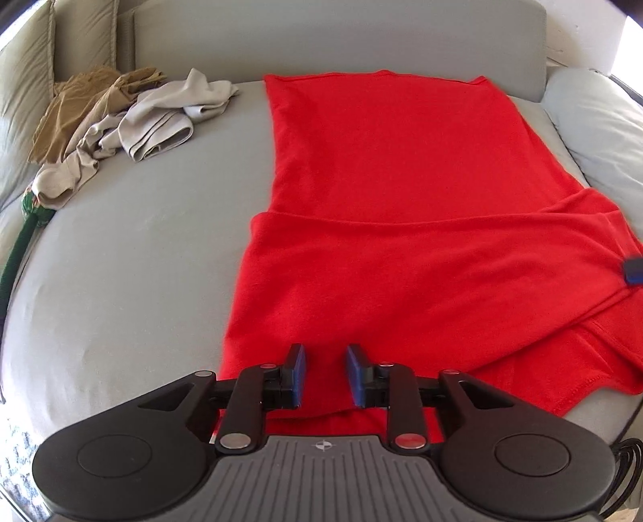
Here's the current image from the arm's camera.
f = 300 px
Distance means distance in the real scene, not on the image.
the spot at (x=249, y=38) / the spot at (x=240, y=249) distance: 470 millimetres.
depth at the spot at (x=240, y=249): 225 millimetres.
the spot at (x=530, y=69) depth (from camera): 370 millimetres.
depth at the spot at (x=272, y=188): 261 millimetres.
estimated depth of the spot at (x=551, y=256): 203 millimetres.
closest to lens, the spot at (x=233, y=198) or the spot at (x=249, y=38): The spot at (x=233, y=198).
